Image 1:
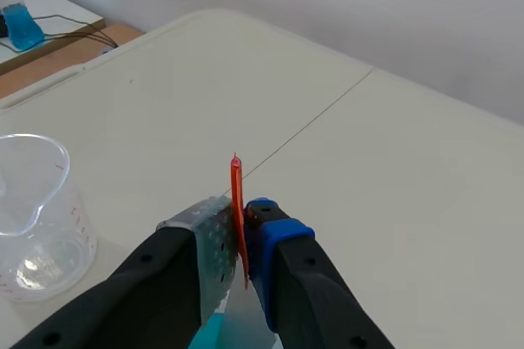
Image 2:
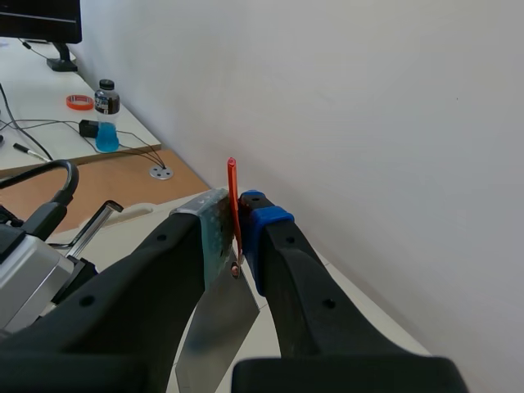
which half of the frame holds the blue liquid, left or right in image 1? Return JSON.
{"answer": "left"}
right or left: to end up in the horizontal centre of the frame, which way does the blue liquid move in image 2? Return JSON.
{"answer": "right"}
